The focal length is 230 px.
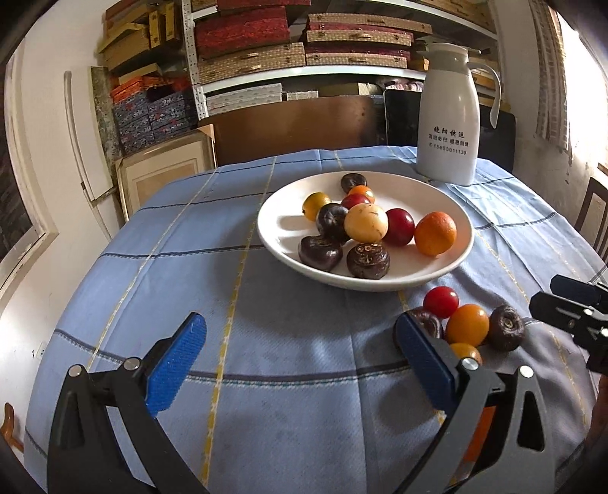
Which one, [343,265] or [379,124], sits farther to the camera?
[379,124]

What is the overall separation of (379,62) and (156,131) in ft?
4.223

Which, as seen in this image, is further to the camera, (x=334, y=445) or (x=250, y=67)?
(x=250, y=67)

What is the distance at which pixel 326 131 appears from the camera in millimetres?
1063

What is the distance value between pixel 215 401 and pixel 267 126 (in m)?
1.166

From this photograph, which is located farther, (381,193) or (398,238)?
(381,193)

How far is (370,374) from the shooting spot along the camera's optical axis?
0.147 m

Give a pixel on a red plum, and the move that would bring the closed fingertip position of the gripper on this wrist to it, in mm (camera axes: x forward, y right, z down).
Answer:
(400, 226), offset (95, 103, -59)

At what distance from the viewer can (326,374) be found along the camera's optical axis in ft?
0.499

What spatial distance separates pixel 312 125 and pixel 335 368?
1.142 metres

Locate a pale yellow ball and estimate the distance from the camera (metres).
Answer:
[366,222], 0.211 metres

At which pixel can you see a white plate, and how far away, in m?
[274, 243], 0.234 m

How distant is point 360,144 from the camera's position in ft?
3.608

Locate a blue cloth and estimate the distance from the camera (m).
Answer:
(190, 266), 0.269 m

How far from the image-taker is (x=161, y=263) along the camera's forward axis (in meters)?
0.280

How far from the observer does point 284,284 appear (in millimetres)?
230

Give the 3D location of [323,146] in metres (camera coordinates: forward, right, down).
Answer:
(1.103, 0.117, -0.527)

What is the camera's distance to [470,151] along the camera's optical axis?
338 mm

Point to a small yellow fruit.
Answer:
[316,206]

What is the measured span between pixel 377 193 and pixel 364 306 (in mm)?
217

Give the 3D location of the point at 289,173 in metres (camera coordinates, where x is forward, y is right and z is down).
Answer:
(0.492, -0.024, -0.169)

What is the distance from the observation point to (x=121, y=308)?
21.4 centimetres
